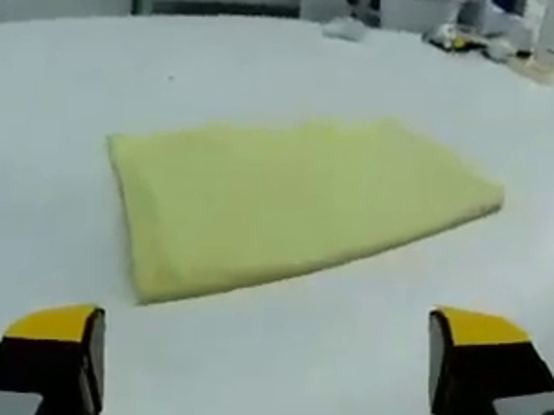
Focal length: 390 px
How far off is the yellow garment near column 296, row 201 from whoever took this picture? About 34.2 cm.
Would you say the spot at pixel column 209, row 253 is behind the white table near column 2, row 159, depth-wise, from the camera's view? No
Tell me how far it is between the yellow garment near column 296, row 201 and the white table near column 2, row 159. 28.9 cm or so.
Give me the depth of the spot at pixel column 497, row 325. It's about 10.0 cm away.
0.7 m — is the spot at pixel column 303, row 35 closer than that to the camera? No
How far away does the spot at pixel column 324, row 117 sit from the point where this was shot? It's about 50.9 cm away.
